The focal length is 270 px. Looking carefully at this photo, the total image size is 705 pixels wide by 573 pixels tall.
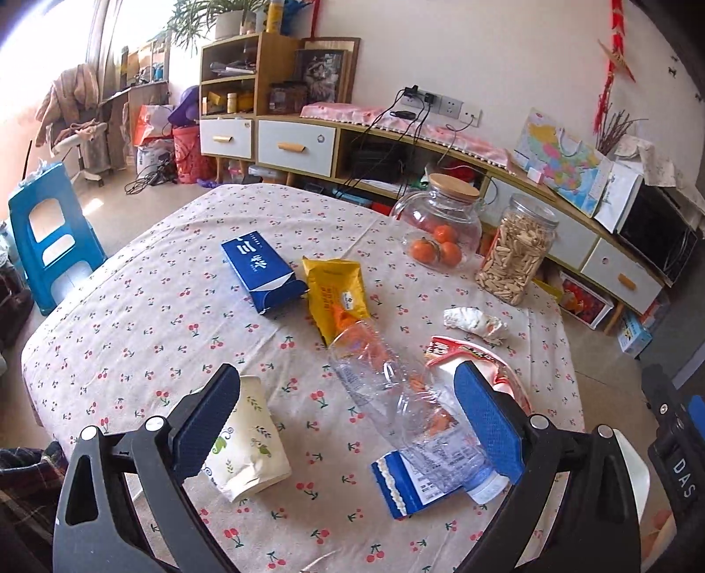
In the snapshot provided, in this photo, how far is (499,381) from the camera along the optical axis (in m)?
0.185

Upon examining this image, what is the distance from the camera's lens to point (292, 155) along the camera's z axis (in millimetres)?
969

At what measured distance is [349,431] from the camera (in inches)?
8.43

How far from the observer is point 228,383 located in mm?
93

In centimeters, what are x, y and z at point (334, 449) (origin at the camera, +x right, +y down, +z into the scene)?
(-1.1, 13.2, 20.0)

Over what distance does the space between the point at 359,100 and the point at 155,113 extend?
138.9 centimetres

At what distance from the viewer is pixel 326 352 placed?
0.274 meters

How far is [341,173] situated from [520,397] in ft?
3.167

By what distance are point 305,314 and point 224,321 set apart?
3.64 inches

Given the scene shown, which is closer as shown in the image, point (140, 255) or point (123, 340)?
point (123, 340)

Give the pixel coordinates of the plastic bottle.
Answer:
(397,397)

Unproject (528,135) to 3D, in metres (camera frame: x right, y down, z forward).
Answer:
(0.711, -0.611, 0.753)

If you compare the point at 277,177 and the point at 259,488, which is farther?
the point at 277,177

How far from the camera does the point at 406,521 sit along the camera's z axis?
6.10 inches

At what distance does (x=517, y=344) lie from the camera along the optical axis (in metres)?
0.308

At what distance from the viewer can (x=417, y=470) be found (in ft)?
0.565

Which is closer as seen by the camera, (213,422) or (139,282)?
(213,422)

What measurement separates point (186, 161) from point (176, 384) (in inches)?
59.12
